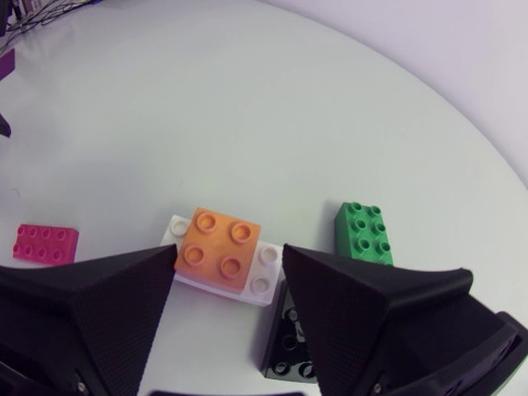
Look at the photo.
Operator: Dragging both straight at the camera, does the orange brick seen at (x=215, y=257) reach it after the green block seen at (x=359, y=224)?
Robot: no
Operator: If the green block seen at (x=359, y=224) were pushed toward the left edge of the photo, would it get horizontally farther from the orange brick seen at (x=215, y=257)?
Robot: no
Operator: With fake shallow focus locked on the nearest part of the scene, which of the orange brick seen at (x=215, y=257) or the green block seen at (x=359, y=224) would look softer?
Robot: the green block
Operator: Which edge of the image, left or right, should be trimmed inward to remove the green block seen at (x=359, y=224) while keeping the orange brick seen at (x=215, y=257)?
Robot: right
